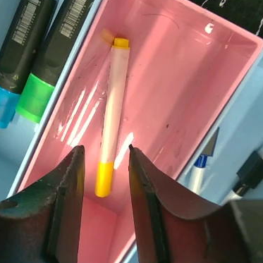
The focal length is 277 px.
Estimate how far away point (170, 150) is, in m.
0.176
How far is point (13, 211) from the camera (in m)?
0.068
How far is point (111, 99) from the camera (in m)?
0.205
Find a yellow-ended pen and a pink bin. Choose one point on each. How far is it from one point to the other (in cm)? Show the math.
Yellow-ended pen: pixel (110, 109), depth ≈ 20.5 cm
Pink bin: pixel (183, 87), depth ≈ 19.9 cm
Difference across the image ≈ 5.5 cm
Depth difference = 20.5 − 19.9 = 0.6 cm
Straight-line distance = √(difference across the image² + depth difference²) = √(5.5² + 0.6²) = 5.5 cm
